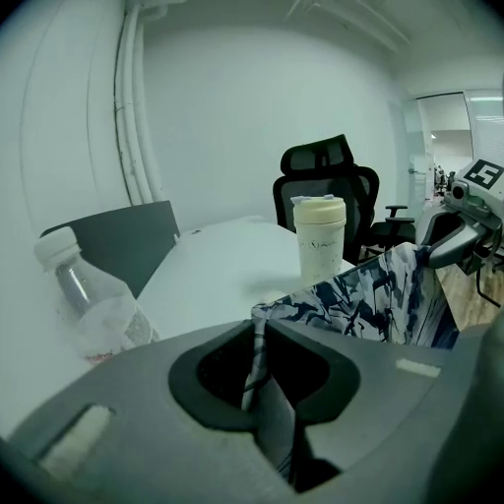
What does the white cap at (x=327, y=209) measure across? Give it in inches. 1.7 inches
camera to the white cap at (x=327, y=209) distance pls
Give it in inches. 8.7 inches
